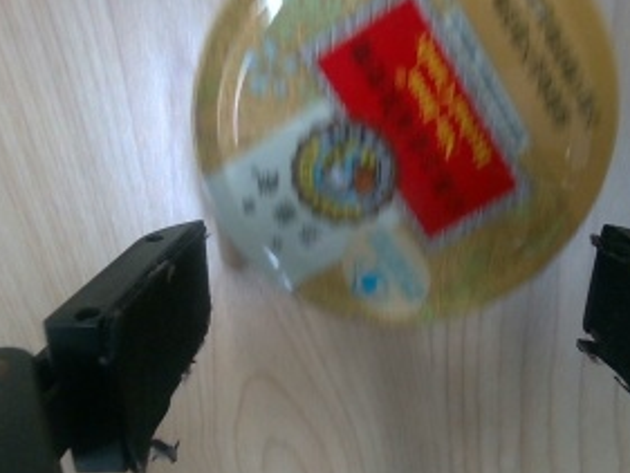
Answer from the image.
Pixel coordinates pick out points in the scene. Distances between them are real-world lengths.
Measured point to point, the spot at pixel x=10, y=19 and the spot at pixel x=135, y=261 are 6 cm apart.
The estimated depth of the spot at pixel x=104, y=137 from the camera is 11 cm.
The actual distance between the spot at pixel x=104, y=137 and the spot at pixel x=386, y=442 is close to 11 cm.
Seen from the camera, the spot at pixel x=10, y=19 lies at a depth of 10 cm.
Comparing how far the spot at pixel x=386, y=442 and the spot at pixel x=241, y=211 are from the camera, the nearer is the spot at pixel x=241, y=211.
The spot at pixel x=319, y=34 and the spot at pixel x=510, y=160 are 3 cm apart.
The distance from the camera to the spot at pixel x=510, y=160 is 6 cm.
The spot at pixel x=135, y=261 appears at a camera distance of 8 cm.
